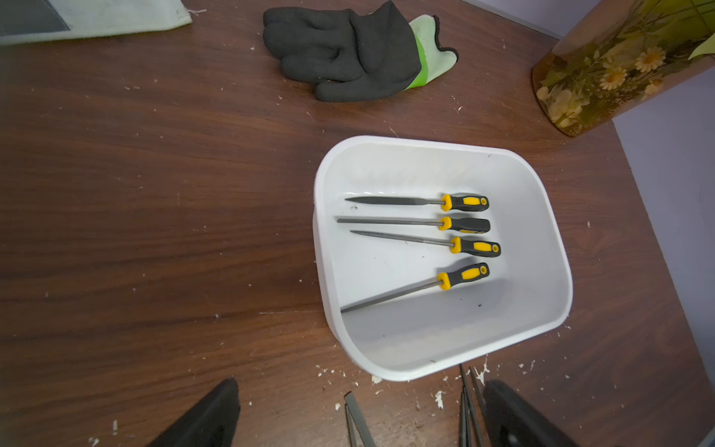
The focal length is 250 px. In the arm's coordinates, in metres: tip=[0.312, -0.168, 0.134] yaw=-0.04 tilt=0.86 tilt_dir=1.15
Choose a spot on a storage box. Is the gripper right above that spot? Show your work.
Storage box: at (444, 329)
Where the gripper would land: (299, 355)
Gap right in the image ≈ 0.135 m
Gap up in the image ≈ 0.018 m
Image right, in the arm's axes = (cos(yaw), sin(yaw)) = (cos(-0.04), sin(-0.04)) = (0.999, -0.040)
Image up, in the arm's axes = (-sin(yaw), cos(yaw)) = (0.040, 0.999)
Move = gap right × image right + gap up × image up = 0.135 × (0.999, -0.040) + 0.018 × (0.040, 0.999) = (0.136, 0.013) m
Target = tip + move = (0.312, -0.168) + (0.136, 0.013) = (0.448, -0.155) m
Length of the move = √(0.136² + 0.013²) = 0.137 m
Lined up (within 0.02 m)? 0.137 ≥ 0.02, so no
